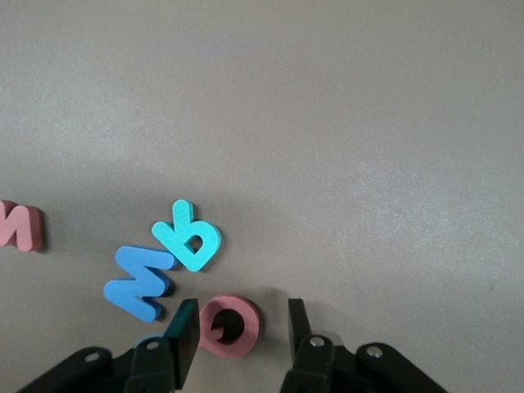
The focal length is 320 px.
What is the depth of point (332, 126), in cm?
17.7
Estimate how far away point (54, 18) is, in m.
0.18
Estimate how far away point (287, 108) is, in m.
0.18
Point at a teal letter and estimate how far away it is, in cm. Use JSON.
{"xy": [190, 237], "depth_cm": 17.0}
